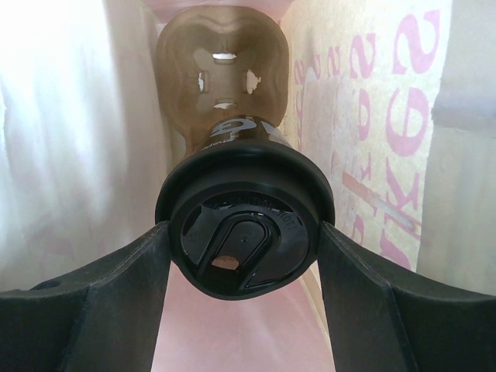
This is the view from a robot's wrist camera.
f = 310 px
Give me the width of the black lid, please. Tell me briefly. Somewhere near 8 centimeters.
At what distance from the camera does the black lid appear? Tell me briefly. Looks like 13 centimeters.
